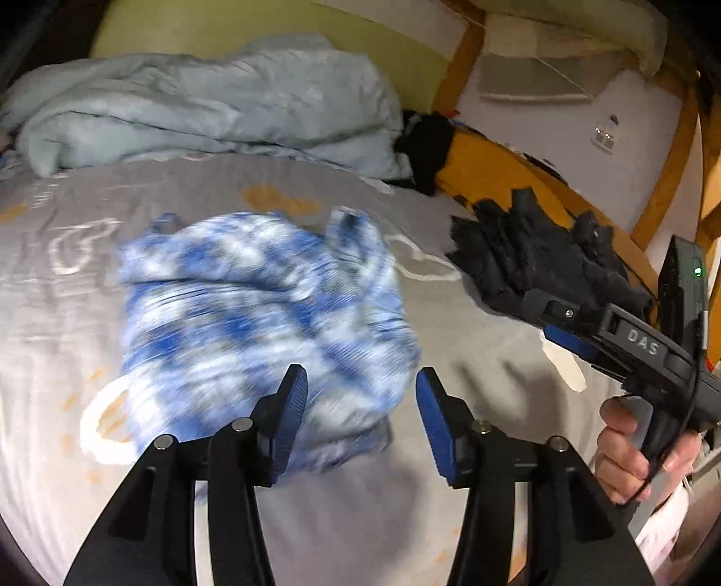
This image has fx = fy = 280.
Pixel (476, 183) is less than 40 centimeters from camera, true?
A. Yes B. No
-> B
